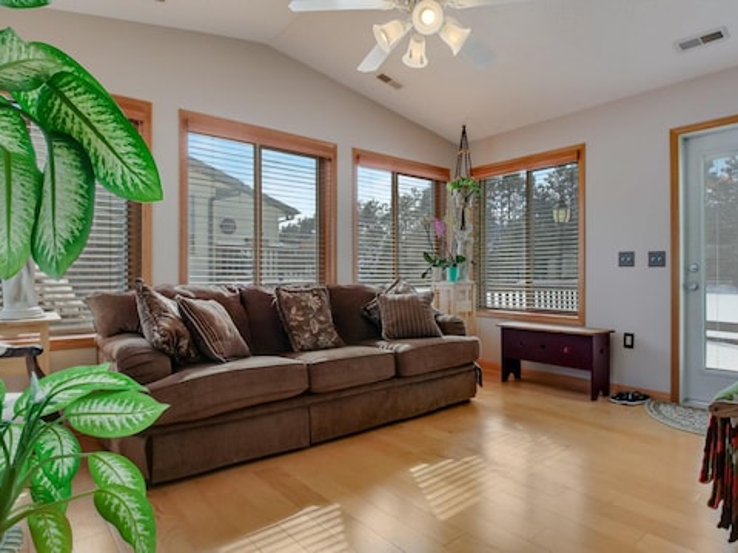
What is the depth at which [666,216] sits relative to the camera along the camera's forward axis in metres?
3.70

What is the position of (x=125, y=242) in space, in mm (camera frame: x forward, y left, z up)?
(3638, 1784, 250)

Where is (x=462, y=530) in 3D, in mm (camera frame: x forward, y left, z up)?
(1937, -388, -1043)

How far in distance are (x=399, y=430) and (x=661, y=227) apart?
2648 millimetres

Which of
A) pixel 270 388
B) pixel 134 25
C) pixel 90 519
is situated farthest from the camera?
pixel 134 25

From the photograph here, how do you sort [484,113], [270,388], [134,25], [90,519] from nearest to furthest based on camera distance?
[90,519] < [270,388] < [134,25] < [484,113]

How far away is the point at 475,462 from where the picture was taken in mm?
2631

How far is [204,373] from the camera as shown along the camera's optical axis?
2.57 m

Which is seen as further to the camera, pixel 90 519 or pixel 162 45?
pixel 162 45

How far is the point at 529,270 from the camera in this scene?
4.86 metres

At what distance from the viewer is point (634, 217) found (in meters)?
3.91

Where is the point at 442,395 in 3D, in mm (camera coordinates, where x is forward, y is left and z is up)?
(3617, -570, -906)

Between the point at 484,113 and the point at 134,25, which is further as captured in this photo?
the point at 484,113

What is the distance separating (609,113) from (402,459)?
135 inches

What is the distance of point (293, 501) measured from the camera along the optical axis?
224 cm

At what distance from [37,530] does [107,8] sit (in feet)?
12.0

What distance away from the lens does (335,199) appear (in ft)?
15.0

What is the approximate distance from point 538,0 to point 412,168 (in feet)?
7.61

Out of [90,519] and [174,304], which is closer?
[90,519]

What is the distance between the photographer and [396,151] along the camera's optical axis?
4.99 metres

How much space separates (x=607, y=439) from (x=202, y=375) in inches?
97.7

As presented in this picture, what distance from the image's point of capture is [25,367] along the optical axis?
10.5 ft

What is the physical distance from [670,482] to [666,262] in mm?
2002
